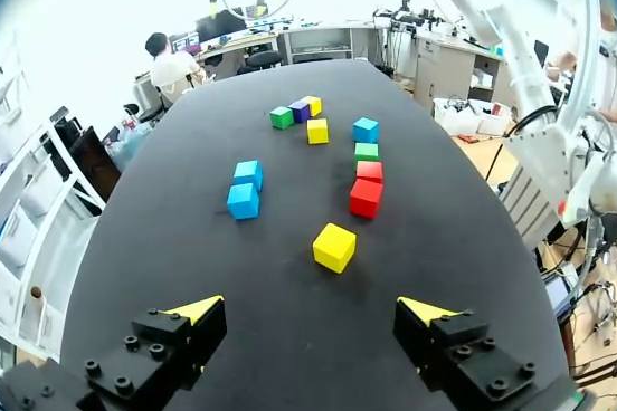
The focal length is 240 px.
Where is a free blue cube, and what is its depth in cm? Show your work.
Position in the image: (243, 201)
Opposite edges: (243, 184), (243, 219)
Size in the image = 219 - 184 = 35 px
Actual size: about 4.2 cm
Distance from the camera = focal length * actual size / size in the image = 240 * 4.2 / 35 = 28.8 cm
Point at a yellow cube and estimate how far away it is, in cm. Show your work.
Position in the image: (334, 246)
Opposite edges: (324, 265), (343, 229)
Size in the image = sqrt((343 - 324)^2 + (265 - 229)^2) = 41 px
Actual size: about 3.9 cm
Distance from the camera = focal length * actual size / size in the image = 240 * 3.9 / 41 = 22.8 cm
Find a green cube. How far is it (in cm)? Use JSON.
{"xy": [282, 115], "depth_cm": 39.3}
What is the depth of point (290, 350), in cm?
18.2
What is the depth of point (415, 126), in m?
0.387
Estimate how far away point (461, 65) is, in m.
1.401
